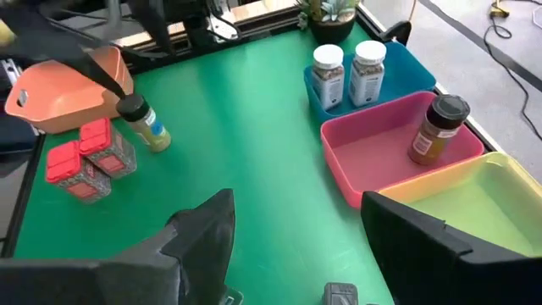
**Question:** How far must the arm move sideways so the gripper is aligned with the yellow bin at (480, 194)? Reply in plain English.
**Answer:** Probably 0.277 m to the right.

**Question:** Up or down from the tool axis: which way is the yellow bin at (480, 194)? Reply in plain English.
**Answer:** Move down.

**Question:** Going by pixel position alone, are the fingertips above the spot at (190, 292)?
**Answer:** Yep.

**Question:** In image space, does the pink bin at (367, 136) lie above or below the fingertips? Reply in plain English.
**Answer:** In the image, the pink bin at (367, 136) is above the fingertips.

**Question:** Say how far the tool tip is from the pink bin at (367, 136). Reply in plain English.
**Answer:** Around 0.382 m, I'd say.

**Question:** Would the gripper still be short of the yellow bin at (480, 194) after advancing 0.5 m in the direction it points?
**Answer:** nope

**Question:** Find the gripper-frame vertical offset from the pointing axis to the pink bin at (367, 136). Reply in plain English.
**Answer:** Move 0.078 m down.

